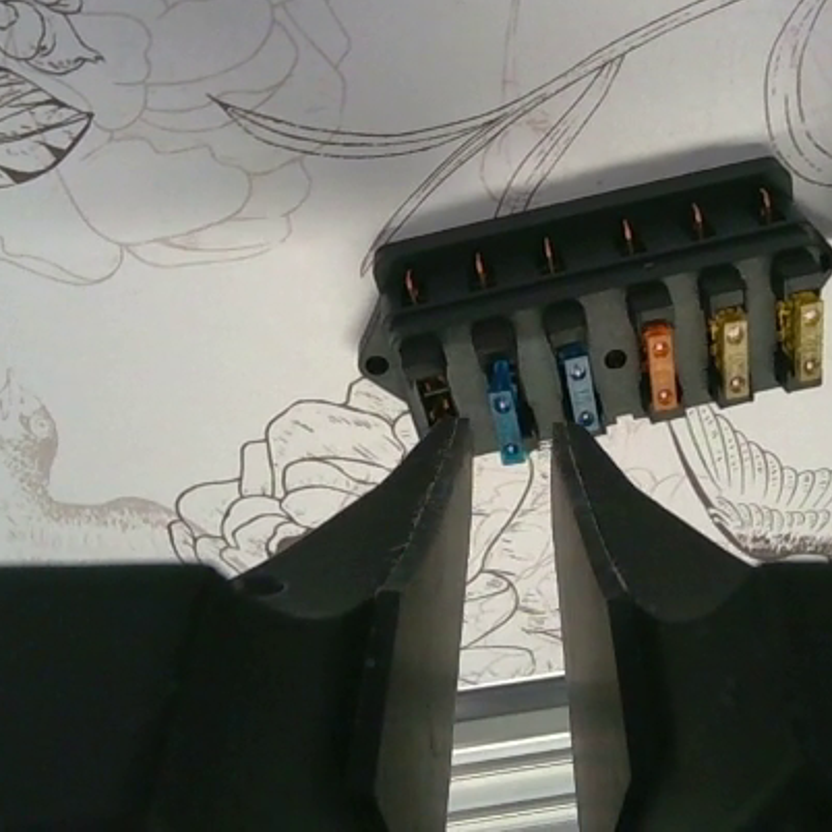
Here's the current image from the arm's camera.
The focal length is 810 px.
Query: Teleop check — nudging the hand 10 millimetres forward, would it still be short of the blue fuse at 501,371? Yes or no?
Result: yes
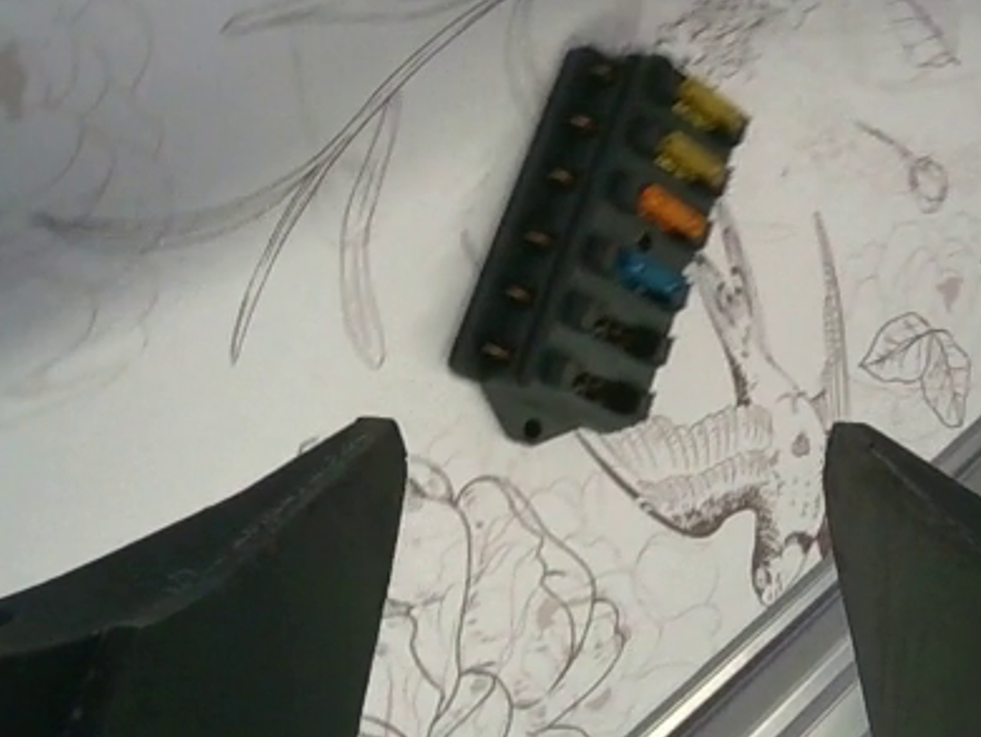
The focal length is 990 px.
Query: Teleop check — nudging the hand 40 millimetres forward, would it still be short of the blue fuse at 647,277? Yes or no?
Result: yes
